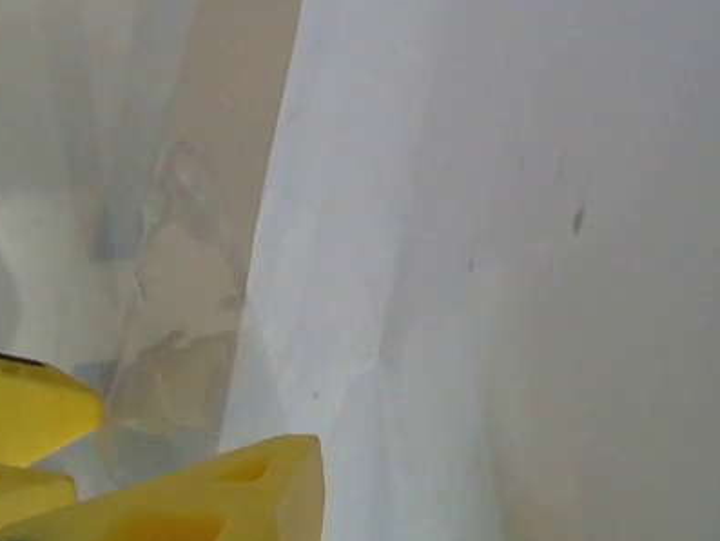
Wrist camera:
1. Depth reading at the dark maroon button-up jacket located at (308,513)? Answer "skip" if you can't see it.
skip
